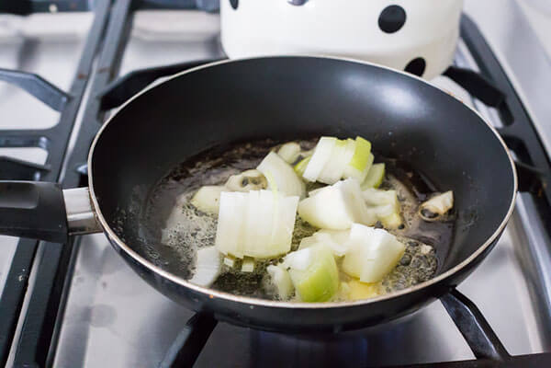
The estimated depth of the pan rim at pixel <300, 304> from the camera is 0.409 meters.
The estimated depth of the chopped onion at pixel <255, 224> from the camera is 0.495 meters.
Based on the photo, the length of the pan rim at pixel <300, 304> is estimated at 0.200 meters.
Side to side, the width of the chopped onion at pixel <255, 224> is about 0.038 meters.
